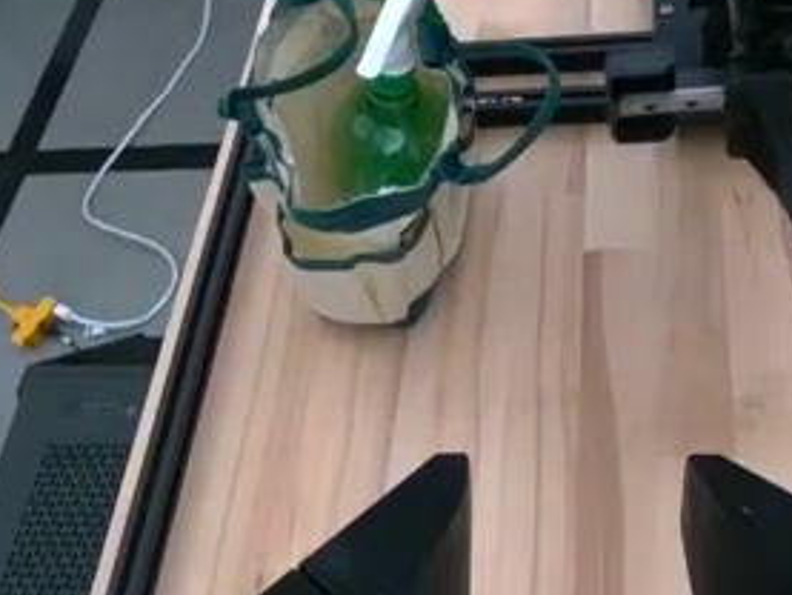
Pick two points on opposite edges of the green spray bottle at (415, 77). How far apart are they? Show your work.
True span ≈ 5.7 cm
Edges: (361, 56), (451, 92)
Apparent span = sqrt((451 - 361)^2 + (92 - 56)^2) = 97 px
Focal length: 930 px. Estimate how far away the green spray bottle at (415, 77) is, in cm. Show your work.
Distance = focal length * true span / apparent span = 930 * 5.7 / 97 = 54.6 cm
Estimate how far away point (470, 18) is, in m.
0.76
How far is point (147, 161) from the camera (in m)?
1.94
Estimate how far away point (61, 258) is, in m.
1.83
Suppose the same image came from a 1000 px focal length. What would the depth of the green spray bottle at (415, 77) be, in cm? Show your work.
Distance = focal length * true span / apparent span = 1000 * 5.7 / 97 = 58.8 cm
